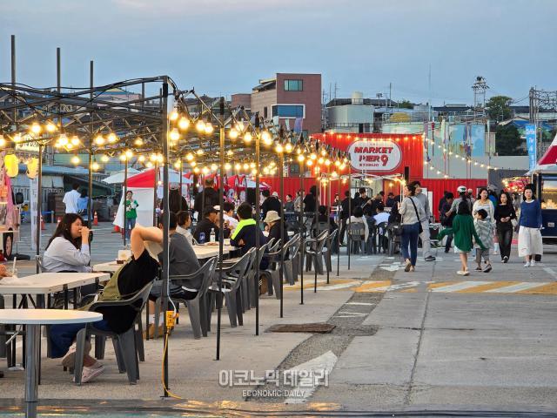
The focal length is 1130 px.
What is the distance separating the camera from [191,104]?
46.3 ft

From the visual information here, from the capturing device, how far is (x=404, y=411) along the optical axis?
26.9 feet

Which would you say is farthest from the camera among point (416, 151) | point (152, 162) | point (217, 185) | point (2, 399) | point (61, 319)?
point (416, 151)

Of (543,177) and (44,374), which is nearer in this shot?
(44,374)

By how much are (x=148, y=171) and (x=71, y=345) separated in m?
26.6

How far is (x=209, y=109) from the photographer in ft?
45.3

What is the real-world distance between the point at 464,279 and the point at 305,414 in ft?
44.3

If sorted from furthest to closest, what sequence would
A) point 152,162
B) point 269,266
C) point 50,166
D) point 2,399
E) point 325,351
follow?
point 50,166
point 152,162
point 269,266
point 325,351
point 2,399

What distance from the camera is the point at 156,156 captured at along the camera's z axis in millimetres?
22156

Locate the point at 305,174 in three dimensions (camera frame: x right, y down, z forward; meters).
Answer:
(1.68, -2.11, 69.50)

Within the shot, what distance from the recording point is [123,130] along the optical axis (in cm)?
2062

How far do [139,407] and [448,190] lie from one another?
47.2m

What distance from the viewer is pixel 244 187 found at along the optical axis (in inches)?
1986

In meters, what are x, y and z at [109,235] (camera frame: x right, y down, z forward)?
(-6.41, 1.00, 42.91)

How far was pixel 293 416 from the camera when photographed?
809cm

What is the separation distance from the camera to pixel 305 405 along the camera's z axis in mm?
8508

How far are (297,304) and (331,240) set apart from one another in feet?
22.1

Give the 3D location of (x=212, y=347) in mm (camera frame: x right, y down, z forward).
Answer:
(-682, 1441, 11773)

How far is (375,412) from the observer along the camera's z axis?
8195 mm

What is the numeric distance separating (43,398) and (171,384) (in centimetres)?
114

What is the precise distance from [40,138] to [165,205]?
835 centimetres

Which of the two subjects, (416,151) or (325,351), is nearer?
(325,351)

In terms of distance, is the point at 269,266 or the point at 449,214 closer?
the point at 269,266
